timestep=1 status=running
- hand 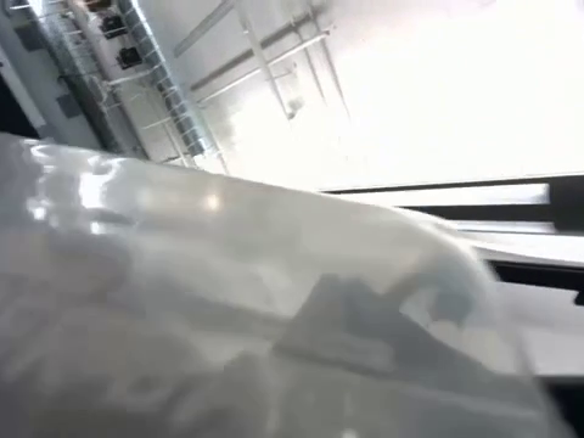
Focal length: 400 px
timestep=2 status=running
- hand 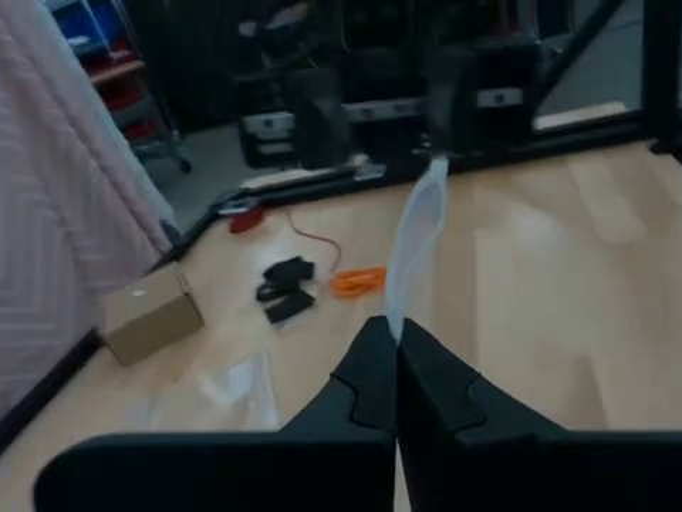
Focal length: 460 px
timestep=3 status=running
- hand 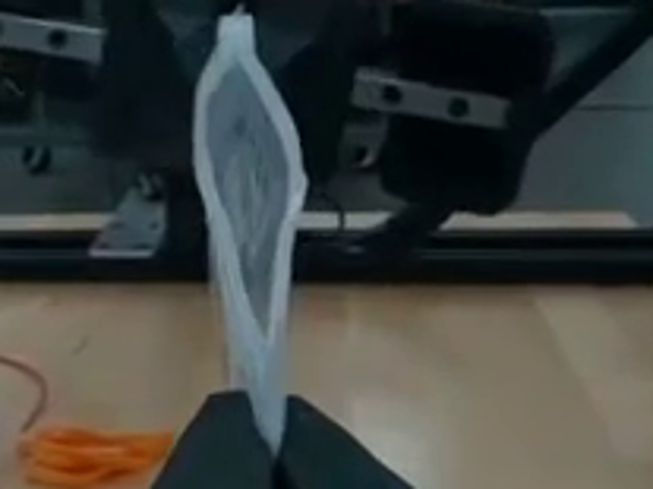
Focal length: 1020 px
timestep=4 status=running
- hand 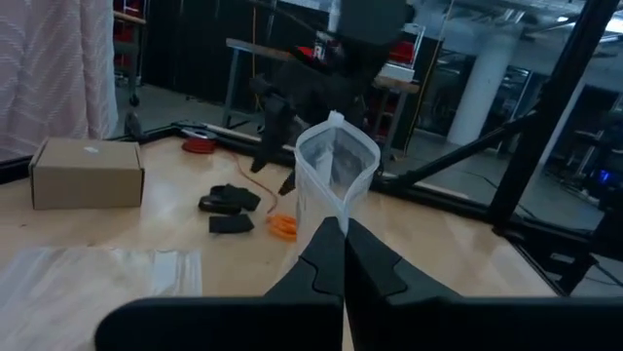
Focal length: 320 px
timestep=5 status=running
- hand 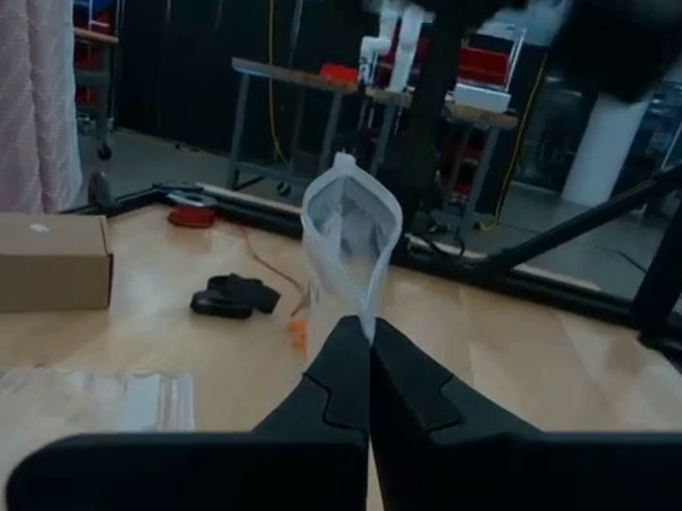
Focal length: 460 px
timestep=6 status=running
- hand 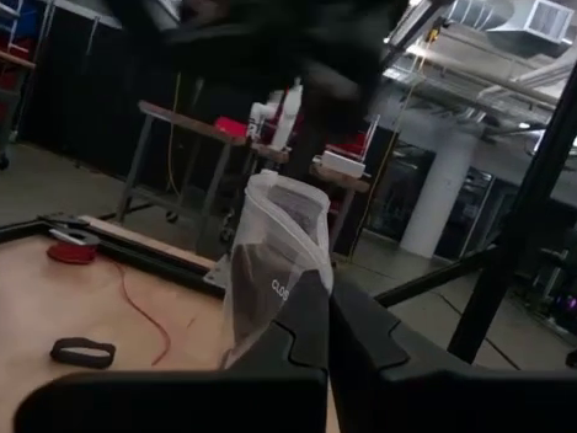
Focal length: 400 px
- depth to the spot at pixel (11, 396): 1.0 feet
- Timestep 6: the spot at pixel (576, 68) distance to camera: 1.9 feet
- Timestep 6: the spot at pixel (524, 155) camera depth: 15.9 feet
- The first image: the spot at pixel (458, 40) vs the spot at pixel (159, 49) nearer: The spot at pixel (458, 40)
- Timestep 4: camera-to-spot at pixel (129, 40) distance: 12.0 feet
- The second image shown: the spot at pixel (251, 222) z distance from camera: 2.6 feet
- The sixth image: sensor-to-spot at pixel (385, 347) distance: 0.2 feet
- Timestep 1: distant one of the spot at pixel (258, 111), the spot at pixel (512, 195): The spot at pixel (258, 111)
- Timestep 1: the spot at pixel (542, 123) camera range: 6.0 feet
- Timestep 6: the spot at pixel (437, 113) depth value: 16.1 feet
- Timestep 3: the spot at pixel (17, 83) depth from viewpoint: 1.0 feet
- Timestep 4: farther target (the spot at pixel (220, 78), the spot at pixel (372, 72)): The spot at pixel (220, 78)
